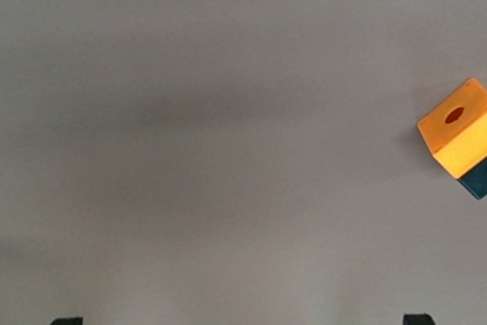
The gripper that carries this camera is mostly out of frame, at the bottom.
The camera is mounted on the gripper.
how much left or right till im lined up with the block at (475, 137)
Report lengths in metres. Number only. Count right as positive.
0.182

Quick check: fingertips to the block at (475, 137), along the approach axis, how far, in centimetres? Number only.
30.2

